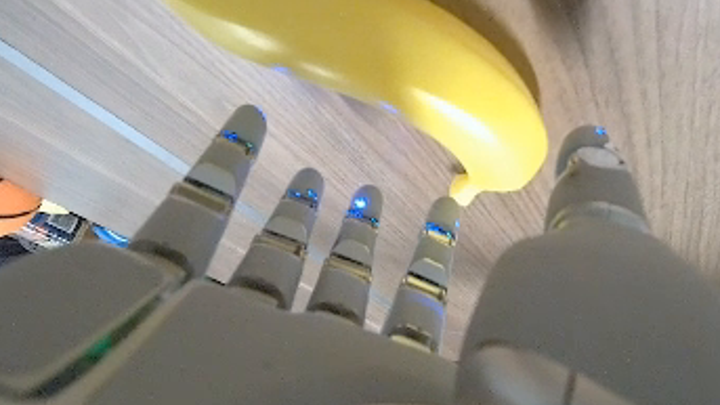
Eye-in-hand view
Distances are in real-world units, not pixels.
- distance from the point at (91, 118) to the point at (166, 1): 193 mm
- the point at (280, 101)–the point at (43, 154) distance: 264 mm
- d(the point at (553, 49), the point at (649, 17)): 32 mm
- viewer distance to the point at (91, 118): 316 mm
- sensor-to-point at (280, 101) distance: 238 mm
- the point at (43, 154) depth: 403 mm
